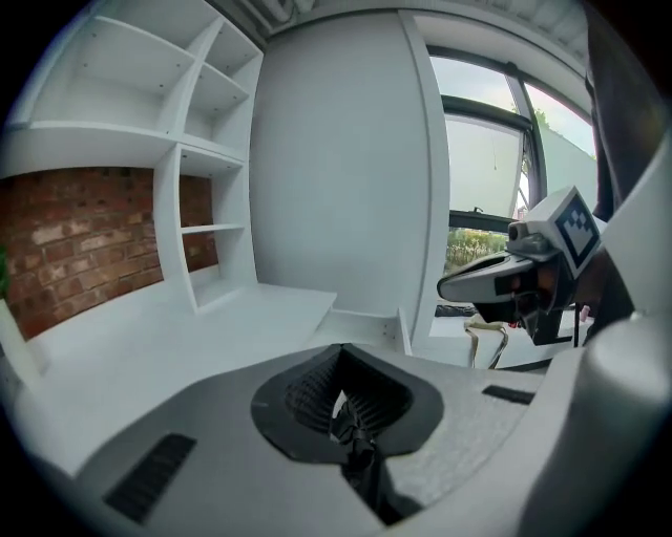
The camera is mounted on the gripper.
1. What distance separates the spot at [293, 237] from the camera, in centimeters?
91.0 centimeters
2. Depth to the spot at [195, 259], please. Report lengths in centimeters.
62.3 centimeters
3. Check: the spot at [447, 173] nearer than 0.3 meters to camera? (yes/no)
No
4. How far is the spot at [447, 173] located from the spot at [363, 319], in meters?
0.780 meters
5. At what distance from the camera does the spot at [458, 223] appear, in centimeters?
84.2 centimeters
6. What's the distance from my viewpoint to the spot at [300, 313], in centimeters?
45.4 centimeters
